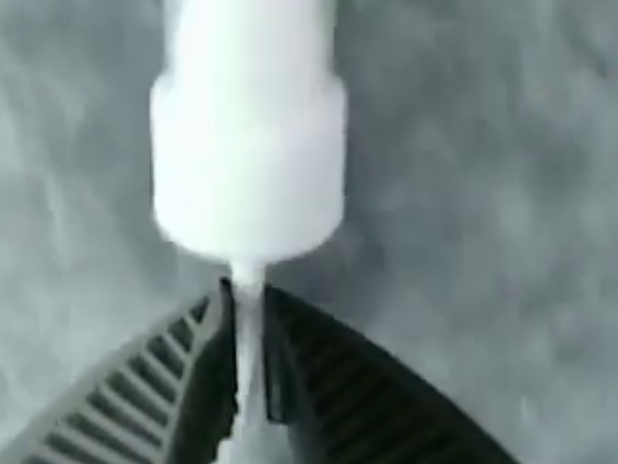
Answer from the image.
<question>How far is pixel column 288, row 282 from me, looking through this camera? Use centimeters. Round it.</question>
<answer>13</answer>
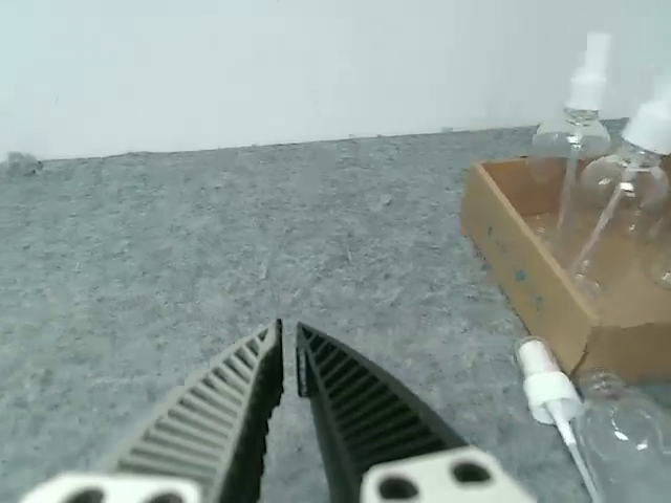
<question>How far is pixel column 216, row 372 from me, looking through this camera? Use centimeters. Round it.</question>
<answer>10</answer>
